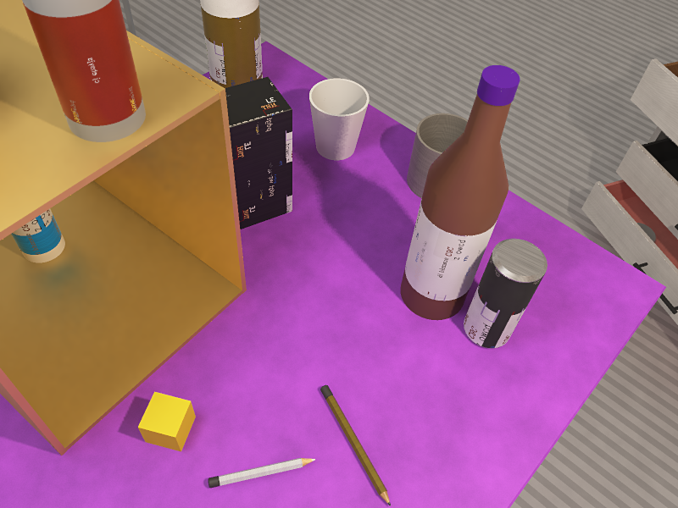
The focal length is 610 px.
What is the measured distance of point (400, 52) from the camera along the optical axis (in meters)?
2.392

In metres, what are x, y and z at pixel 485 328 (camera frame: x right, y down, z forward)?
(0.154, 0.078, 0.645)

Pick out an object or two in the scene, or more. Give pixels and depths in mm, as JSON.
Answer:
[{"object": "pencil", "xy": [355, 444], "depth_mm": 592}, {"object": "cup", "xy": [335, 127], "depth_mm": 789}, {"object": "can", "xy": [504, 292], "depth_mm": 591}, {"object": "cube", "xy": [167, 422], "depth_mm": 565}]

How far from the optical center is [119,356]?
637mm

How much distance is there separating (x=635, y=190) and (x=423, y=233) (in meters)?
1.203

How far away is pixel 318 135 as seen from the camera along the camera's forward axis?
2.688 ft

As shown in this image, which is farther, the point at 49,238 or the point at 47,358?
the point at 49,238

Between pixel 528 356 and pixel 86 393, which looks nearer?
pixel 86 393

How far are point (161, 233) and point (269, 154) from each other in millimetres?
170

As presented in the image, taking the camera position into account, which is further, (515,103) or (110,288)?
(515,103)

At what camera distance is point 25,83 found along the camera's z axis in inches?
18.66

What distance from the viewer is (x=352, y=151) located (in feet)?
2.792

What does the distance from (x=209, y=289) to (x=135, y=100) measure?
301 millimetres

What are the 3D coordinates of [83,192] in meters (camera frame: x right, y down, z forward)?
(-0.323, -0.078, 0.774)

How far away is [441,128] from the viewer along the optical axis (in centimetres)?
80.6

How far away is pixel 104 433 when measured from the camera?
1.944ft

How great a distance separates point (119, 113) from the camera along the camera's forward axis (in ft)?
1.399

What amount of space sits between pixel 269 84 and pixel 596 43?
2.258 metres
